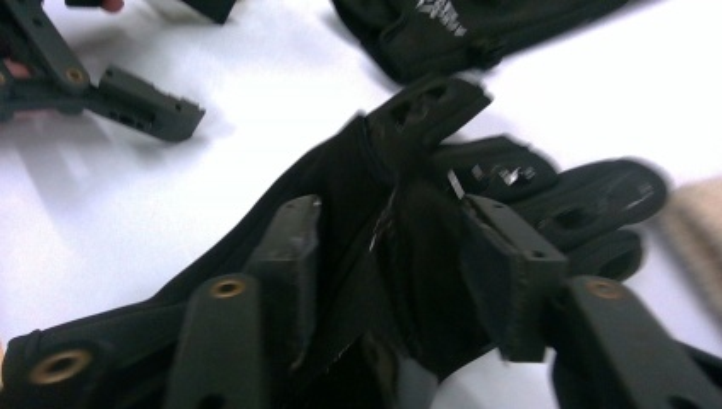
[request] What's the distance to the glove @ (358,179) from the camera position? Measure in mm. Number only.
[reply] 121
[request] Tell me how far it is between the spot at (104,271) and the glove @ (358,179). Measure in mm. Number only.
[reply] 110
[request] Are the camera and the spot at (416,392) separated by more than 40 mm?
[reply] yes
[request] Camera-to-spot at (104,271) range? Measure in mm. Number only.
[reply] 147
[request] How far is the spot at (131,283) located from the spot at (120,36)? Measure in mm. Number only.
[reply] 169
[request] distance from camera to the spot at (131,283)? Measure in mm. Number only.
[reply] 144
